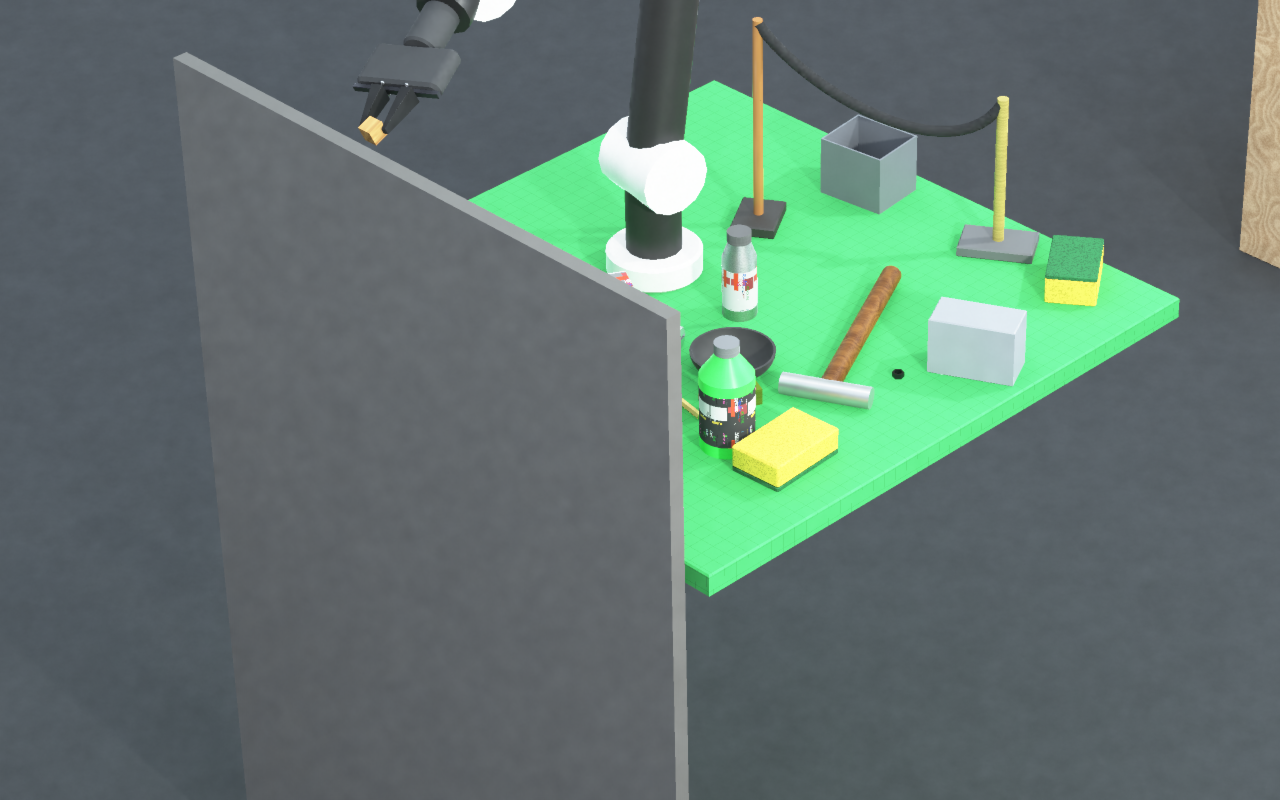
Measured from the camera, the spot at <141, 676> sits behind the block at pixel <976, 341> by 97cm.
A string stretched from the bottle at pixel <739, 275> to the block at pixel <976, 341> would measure 31cm.
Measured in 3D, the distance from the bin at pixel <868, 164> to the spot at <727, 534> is 74cm.
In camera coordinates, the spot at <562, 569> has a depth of 426cm.
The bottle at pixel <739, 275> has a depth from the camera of 457cm.
